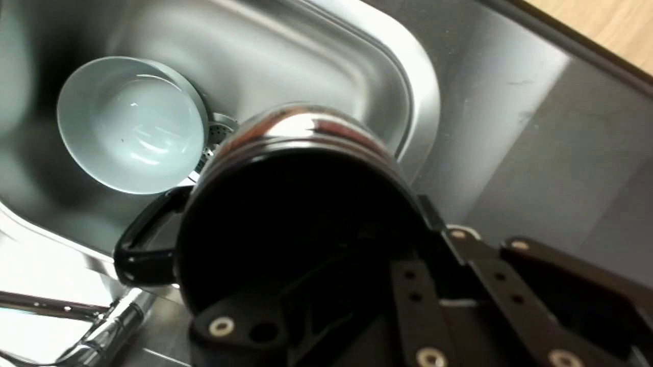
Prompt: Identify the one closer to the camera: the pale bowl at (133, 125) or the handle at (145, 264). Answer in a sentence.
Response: Looking at the pale bowl at (133, 125) and the handle at (145, 264), the camera sits closer to the handle.

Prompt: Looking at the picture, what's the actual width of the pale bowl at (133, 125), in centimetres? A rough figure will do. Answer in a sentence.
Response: The estimated width of the pale bowl at (133, 125) is 20 cm.

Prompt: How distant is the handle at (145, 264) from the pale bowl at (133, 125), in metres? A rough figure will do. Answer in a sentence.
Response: The straight-line distance between the pale bowl at (133, 125) and the handle at (145, 264) is 0.45 m.

